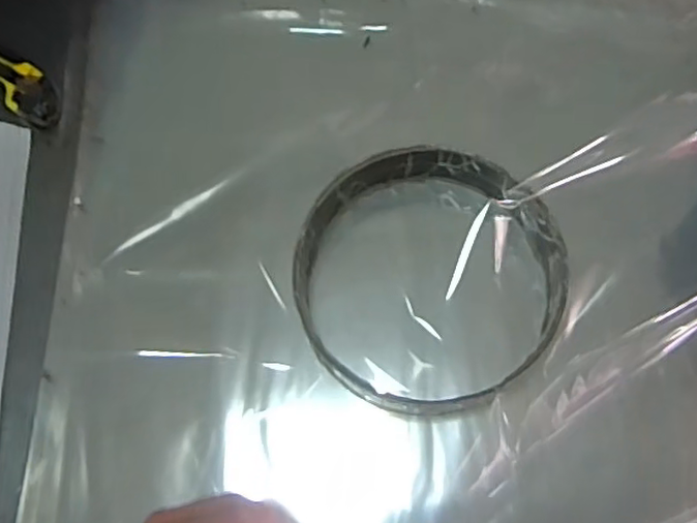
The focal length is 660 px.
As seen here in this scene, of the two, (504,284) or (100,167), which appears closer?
(504,284)

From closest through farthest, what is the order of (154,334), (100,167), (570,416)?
(570,416), (154,334), (100,167)

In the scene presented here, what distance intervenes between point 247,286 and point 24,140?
0.768 feet

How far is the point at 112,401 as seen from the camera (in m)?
0.47

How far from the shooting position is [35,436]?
0.48m

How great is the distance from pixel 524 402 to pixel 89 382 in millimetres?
309

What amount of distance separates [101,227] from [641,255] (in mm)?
415

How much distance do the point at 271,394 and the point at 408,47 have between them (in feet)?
1.01

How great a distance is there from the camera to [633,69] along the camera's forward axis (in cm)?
54.7

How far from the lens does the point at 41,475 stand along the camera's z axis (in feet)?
1.52

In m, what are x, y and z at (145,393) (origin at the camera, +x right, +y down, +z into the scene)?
(-0.143, 0.096, 0.474)

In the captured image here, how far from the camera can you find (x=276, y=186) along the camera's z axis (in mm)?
533

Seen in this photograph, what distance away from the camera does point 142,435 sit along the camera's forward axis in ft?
1.52

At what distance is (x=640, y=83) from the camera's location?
0.54 metres

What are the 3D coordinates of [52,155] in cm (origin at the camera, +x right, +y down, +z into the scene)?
(-23.6, -8.2, 56.5)

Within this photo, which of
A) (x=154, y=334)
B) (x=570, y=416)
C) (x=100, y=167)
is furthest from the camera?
(x=100, y=167)

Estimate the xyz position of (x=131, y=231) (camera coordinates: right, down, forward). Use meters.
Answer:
(-0.162, -0.021, 0.521)

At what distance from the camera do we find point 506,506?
0.43 meters

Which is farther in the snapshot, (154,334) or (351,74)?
(351,74)

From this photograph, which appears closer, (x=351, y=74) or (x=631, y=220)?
(x=631, y=220)

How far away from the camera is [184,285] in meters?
0.50

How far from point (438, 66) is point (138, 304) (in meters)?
0.31

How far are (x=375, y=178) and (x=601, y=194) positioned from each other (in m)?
0.18
